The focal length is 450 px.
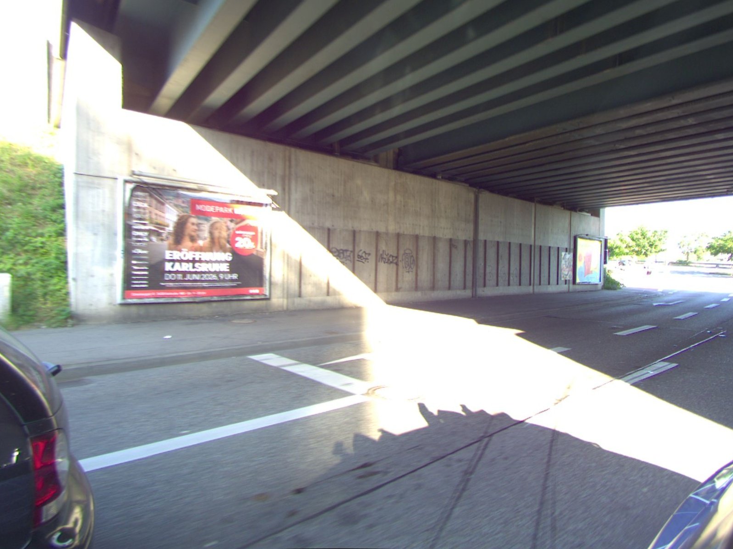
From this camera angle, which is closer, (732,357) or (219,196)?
(732,357)

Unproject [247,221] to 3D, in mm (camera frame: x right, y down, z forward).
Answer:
(-3153, -1352, 11795)

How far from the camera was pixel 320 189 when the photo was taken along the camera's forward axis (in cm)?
1362

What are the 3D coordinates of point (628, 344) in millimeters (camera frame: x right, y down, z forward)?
(5243, 1354, 9493)

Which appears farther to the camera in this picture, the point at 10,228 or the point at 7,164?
the point at 7,164

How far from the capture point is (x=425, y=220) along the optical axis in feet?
56.3

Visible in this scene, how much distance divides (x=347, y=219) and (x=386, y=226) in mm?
1767

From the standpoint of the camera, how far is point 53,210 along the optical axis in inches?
485

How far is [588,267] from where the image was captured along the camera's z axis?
91.4 ft

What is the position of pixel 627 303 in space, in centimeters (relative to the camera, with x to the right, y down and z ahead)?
(1107, 119, 2004)

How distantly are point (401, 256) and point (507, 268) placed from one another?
24.1 feet

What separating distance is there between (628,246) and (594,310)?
73.6 meters

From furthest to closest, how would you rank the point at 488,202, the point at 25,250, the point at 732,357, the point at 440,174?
1. the point at 488,202
2. the point at 440,174
3. the point at 25,250
4. the point at 732,357

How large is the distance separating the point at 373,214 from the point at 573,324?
6.75 meters

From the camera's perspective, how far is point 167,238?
33.8 ft

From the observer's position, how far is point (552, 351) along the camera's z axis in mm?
8566

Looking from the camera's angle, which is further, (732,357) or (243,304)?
(243,304)

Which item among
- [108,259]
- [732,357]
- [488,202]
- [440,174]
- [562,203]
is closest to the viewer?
[732,357]

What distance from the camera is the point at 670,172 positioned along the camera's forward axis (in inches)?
747

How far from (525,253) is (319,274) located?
1281 cm

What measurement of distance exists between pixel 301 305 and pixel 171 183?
4889mm

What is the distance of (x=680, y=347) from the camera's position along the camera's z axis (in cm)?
922

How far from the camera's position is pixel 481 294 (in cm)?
1970
